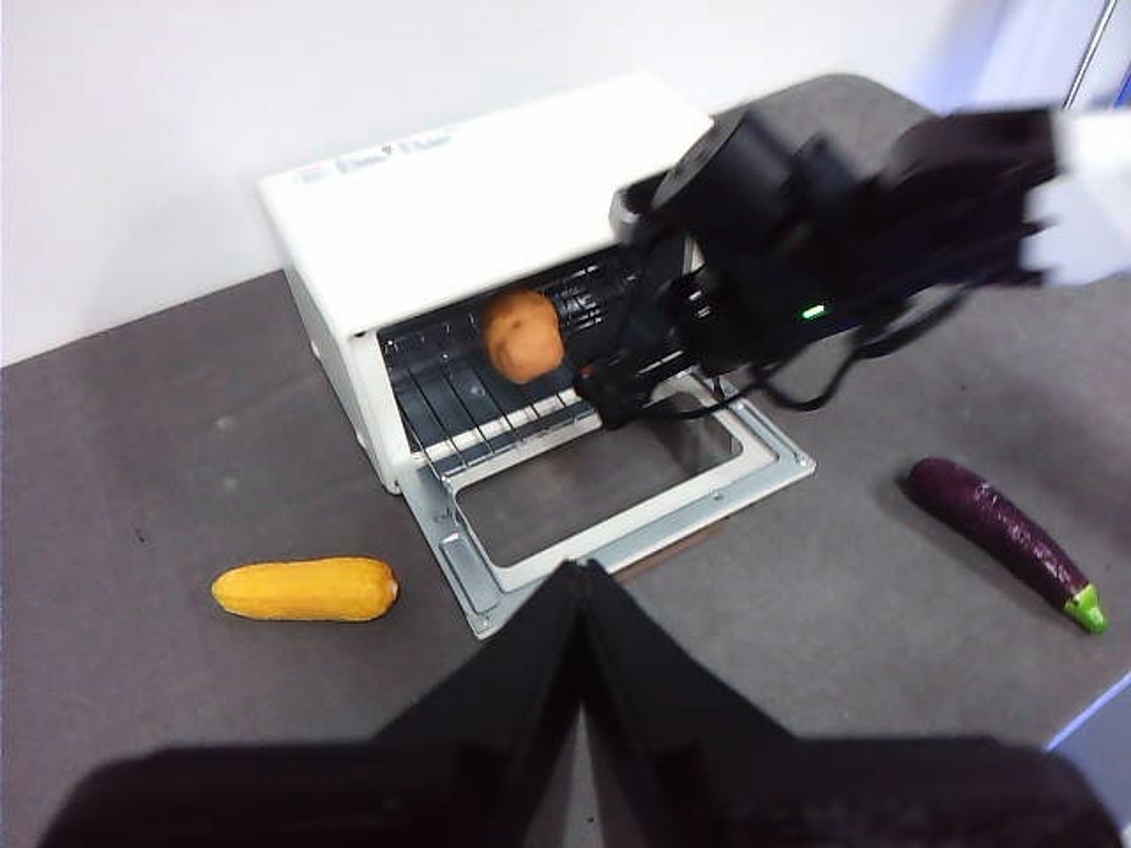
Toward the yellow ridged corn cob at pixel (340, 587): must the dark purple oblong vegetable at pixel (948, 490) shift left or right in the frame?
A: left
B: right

A

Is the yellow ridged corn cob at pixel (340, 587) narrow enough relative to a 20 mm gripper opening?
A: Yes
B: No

B

